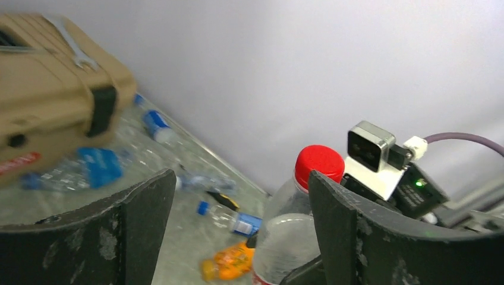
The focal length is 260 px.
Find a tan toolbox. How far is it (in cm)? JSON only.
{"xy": [63, 100], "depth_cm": 41.5}
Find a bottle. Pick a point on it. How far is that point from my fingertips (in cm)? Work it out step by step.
Where the fingertips would meet: pixel (240, 174), depth ≈ 14.9 cm
Bottle: pixel (242, 224), depth ≈ 60.3 cm
Ahead = object depth - fingertip depth = 60.3 - 14.9 = 45.4 cm
Right of the fingertips ≈ -1.5 cm
Down from the fingertips ≈ 17.1 cm
Total distance = sqrt(ahead^2 + right^2 + down^2) = sqrt(45.4^2 + (-1.5)^2 + 17.1^2) = 48.5 cm
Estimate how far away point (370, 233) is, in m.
0.07
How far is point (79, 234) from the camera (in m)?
0.07
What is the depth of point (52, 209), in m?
0.47
